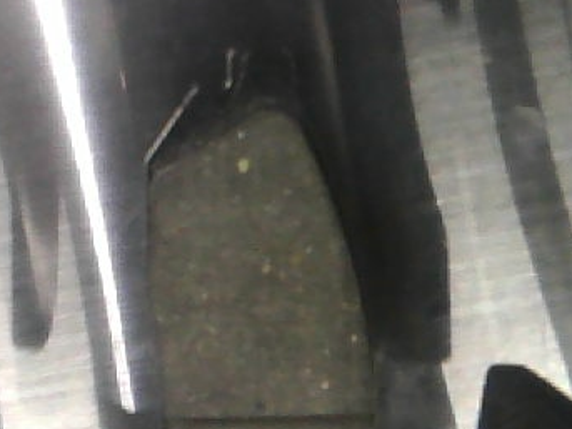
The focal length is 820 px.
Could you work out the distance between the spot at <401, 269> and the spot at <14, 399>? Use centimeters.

The distance is about 7.1 cm.

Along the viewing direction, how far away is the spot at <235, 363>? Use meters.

About 0.130 m.

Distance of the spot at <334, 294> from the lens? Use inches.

Maybe 5.1 in.

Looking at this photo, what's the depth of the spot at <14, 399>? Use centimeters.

14.3 cm or so.

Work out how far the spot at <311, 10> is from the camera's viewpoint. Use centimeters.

Close to 13.3 cm.

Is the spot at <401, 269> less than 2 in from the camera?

Nope.

